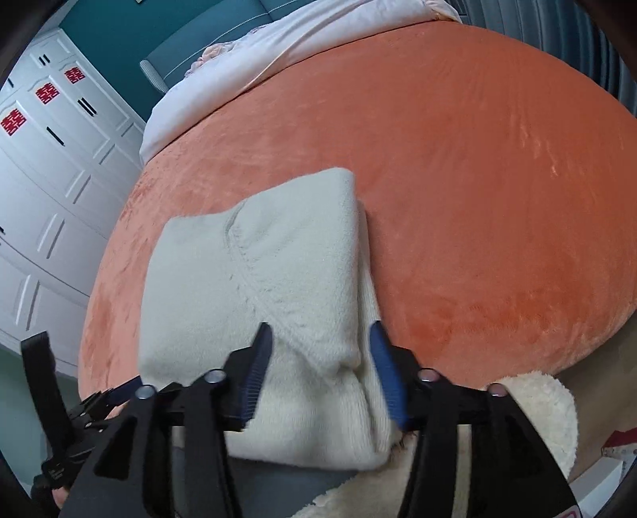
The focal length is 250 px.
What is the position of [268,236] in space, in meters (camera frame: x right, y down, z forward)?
(-0.044, -0.028, 0.207)

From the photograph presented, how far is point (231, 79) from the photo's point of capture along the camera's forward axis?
2.226 ft

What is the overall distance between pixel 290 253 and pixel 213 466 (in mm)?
158

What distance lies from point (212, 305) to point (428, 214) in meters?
0.20

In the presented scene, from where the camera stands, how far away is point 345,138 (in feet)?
1.00

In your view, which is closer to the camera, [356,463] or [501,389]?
[501,389]

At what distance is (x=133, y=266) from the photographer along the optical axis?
424 millimetres

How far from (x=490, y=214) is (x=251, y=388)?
221 mm

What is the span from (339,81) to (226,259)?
48.5 centimetres

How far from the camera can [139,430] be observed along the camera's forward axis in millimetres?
47

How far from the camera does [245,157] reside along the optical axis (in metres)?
0.40

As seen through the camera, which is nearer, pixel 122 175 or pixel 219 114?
pixel 219 114

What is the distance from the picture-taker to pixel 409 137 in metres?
0.26

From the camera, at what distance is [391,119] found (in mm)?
289

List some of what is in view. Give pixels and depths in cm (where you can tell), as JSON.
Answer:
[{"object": "fluffy cream blanket", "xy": [530, 414]}, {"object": "garment", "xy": [255, 279], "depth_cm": 18.5}]

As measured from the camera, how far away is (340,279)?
0.16m

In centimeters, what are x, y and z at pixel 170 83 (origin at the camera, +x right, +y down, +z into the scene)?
(-106.5, -132.2, 113.5)

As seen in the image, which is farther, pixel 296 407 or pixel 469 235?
pixel 469 235
